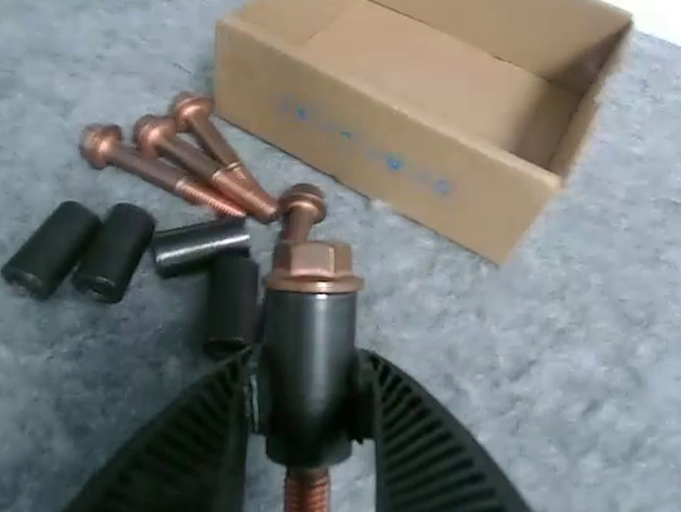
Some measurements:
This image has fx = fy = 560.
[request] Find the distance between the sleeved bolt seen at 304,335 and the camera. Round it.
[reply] I'd say 12 cm.
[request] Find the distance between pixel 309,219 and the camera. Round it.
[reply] I'd say 23 cm.
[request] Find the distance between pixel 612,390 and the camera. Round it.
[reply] I'd say 22 cm.
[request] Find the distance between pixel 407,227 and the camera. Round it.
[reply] I'd say 25 cm.
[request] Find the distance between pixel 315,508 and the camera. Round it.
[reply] I'd say 12 cm.
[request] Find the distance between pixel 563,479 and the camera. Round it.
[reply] I'd say 19 cm.
